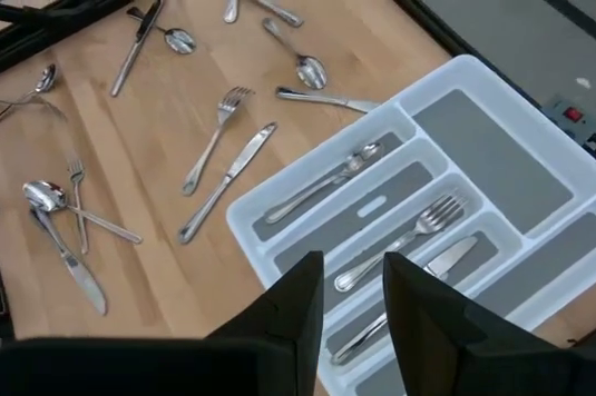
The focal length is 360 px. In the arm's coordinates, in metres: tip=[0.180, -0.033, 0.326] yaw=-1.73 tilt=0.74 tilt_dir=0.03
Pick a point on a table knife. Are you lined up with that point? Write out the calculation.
Table knife: at (188, 229)
Spot straight below the gripper: (380, 320)
Offset right in the image: about -0.250 m
Offset up in the image: about 0.120 m
Image right, in the arm's axes = (cos(yaw), sin(yaw)) = (cos(-1.73), sin(-1.73)) = (-0.159, -0.987)
Image up, in the arm's axes = (-sin(yaw), cos(yaw)) = (0.987, -0.159)
Move = offset right * image right + offset up * image up = -0.250 * (-0.159, -0.987) + 0.120 * (0.987, -0.159) = (0.158, 0.228) m
New position = tip + move = (0.180, -0.033) + (0.158, 0.228) = (0.338, 0.195) m
Length of the move = sqrt(0.158^2 + 0.228^2) = 0.277 m
Lined up (within 0.02 m)? 0.277 >= 0.02, so no
